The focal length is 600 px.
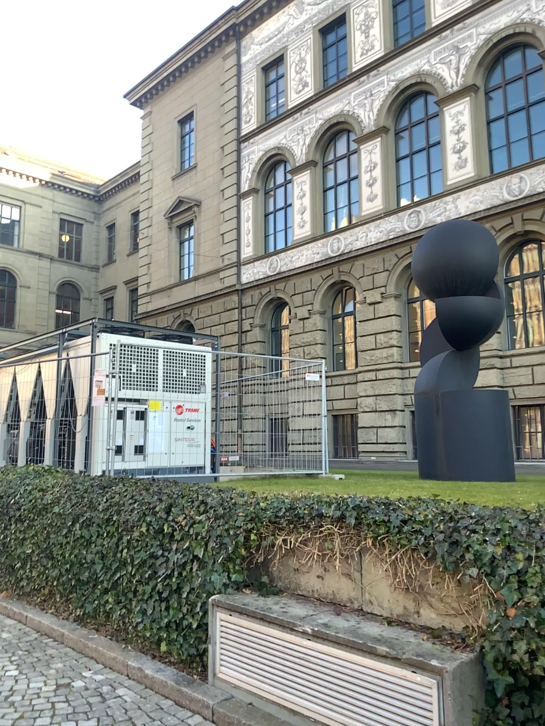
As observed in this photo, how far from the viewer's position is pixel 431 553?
121 inches

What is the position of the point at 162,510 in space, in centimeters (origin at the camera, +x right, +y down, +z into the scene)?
(-87, 123, 477)

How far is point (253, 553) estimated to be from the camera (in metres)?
3.96

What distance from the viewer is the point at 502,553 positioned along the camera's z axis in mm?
2764

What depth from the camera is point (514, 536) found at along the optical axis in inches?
109

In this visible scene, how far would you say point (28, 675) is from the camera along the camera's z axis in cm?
403

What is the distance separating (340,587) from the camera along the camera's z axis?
3.56 m

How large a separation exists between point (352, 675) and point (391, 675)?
0.80 feet

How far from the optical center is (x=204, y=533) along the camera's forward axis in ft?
14.0

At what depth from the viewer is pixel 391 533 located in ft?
10.8

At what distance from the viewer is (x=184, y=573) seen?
13.7ft

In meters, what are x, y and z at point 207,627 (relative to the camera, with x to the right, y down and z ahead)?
(-0.41, 1.75, 3.87)

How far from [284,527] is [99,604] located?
2.05 metres

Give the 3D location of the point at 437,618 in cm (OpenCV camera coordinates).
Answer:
(84, 133, 305)
